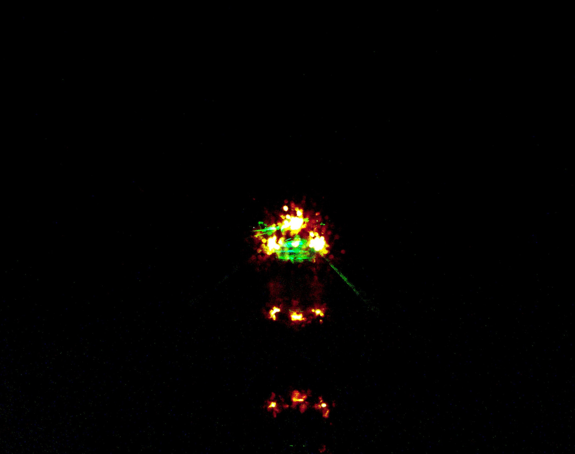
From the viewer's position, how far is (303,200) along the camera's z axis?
7388 mm

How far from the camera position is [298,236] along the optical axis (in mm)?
7354

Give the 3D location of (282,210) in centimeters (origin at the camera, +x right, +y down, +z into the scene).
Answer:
(-31, -51, 741)

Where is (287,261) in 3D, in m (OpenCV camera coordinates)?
(-0.12, 1.20, 7.35)

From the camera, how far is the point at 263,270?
7.51 m

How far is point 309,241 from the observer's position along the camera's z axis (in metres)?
7.35

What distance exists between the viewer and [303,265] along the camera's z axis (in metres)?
7.37

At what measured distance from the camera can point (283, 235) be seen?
732 centimetres

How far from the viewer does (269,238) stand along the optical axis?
742cm

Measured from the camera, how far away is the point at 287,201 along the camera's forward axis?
7328 millimetres

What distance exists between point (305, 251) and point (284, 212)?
58.7 inches

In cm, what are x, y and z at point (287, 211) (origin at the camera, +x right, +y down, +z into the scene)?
(-15, -49, 737)

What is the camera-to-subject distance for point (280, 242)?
7.35 metres

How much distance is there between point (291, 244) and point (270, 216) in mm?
1188
